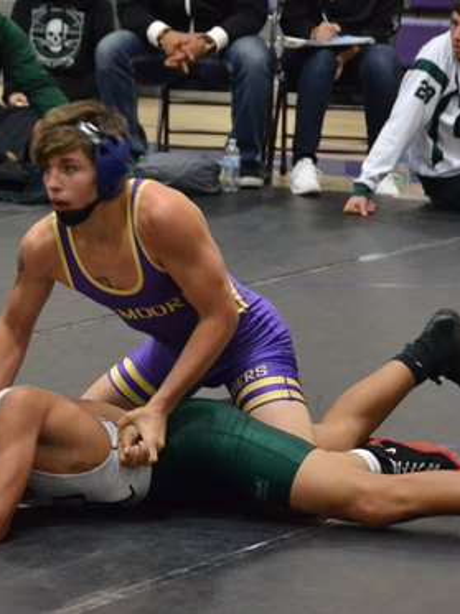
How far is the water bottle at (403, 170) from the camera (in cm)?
1418.1
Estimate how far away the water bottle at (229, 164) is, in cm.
1373.1
